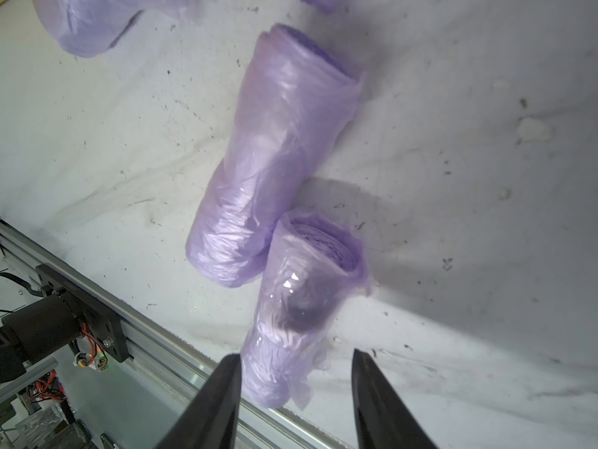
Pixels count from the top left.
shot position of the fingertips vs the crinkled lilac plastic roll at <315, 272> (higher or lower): lower
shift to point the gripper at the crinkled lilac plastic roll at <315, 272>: right 0.01 metres, up 0.03 metres
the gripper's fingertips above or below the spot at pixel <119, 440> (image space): above
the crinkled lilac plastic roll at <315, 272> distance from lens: 0.09 metres
